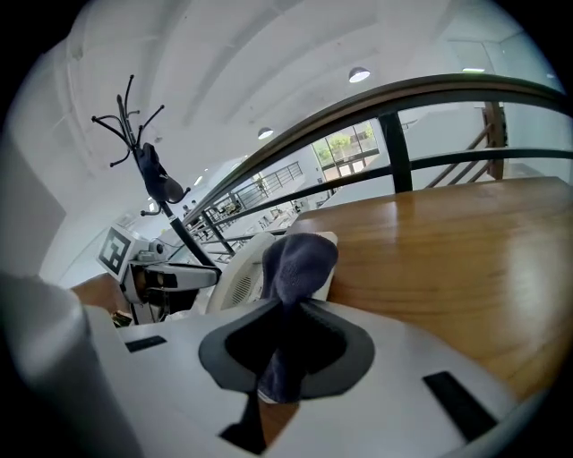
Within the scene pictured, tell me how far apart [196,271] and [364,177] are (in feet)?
1.648

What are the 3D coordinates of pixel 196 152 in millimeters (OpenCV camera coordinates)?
(-3015, -2642, 3584)

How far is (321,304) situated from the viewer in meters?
0.089

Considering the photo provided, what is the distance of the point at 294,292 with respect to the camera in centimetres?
9.9

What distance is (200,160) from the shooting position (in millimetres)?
3915

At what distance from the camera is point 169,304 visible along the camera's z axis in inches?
6.58

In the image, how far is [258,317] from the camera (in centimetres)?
7.4

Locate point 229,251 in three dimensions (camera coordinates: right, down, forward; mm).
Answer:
(-634, 215, 1400)

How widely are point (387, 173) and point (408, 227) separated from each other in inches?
9.59

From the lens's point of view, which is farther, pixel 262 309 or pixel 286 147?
pixel 286 147

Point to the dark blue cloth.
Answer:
(300, 258)

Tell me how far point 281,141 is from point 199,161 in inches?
201.34

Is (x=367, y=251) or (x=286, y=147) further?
(x=286, y=147)

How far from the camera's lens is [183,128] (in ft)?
8.891

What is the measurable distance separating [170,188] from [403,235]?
0.804 metres

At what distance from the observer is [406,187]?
0.330 meters

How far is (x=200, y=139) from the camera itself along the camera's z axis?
343.0 cm

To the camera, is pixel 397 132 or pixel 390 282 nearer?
pixel 390 282
